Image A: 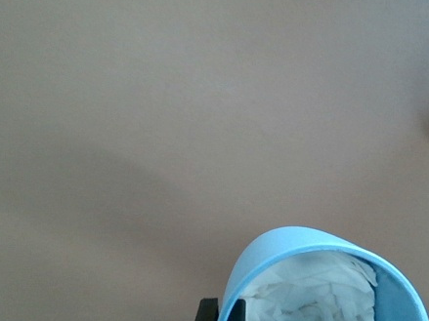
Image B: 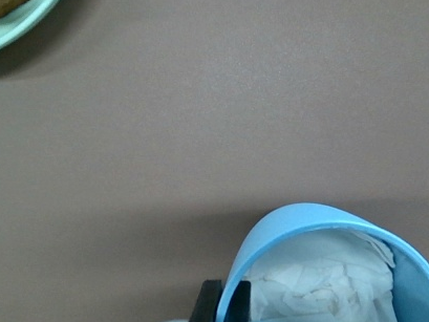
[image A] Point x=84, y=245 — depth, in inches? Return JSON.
{"estimate_in": 14.0}
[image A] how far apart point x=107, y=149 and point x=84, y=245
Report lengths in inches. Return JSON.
{"estimate_in": 3.6}
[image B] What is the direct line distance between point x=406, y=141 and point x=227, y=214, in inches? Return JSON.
{"estimate_in": 4.3}
